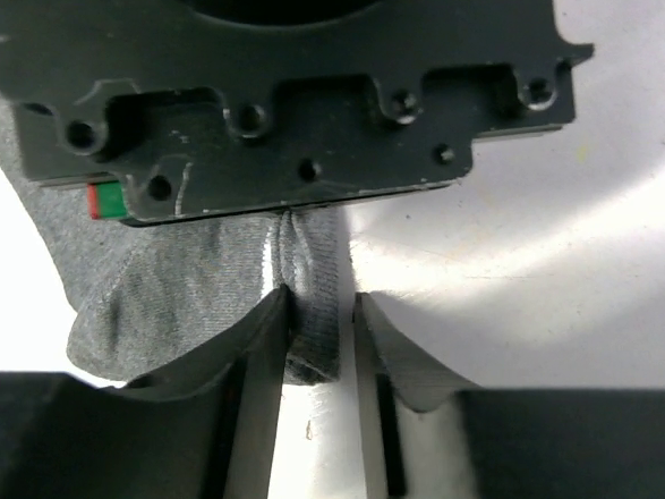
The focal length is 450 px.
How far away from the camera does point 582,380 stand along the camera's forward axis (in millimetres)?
132

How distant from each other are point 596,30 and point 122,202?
0.479ft

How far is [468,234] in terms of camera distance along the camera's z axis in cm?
14.5

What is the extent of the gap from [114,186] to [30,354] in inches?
7.37

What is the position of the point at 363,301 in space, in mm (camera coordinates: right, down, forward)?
(9, 15, 130)

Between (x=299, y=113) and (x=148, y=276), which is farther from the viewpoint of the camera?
(x=148, y=276)

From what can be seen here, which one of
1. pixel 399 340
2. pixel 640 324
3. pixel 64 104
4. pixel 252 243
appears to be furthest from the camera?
pixel 252 243

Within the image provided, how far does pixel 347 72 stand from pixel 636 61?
12.1cm

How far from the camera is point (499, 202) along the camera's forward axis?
142 mm

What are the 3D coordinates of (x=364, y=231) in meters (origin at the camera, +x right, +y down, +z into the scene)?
(0.011, -0.006, 0.157)

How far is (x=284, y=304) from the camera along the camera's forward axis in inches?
5.12

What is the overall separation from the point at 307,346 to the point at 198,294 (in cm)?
4.7

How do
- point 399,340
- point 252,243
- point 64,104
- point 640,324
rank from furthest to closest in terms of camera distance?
point 252,243 > point 640,324 > point 399,340 > point 64,104

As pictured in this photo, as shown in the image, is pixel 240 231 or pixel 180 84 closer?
pixel 180 84

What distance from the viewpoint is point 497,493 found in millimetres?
29

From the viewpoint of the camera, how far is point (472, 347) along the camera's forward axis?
143 millimetres

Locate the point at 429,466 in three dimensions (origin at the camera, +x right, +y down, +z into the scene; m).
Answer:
(0.009, 0.021, 0.042)

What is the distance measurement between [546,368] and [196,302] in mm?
122

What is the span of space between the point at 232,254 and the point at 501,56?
0.395 feet

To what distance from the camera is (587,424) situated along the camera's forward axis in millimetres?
32

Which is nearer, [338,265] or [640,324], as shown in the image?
[640,324]

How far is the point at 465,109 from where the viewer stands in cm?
6.4

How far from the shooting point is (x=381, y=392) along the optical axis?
0.223 ft
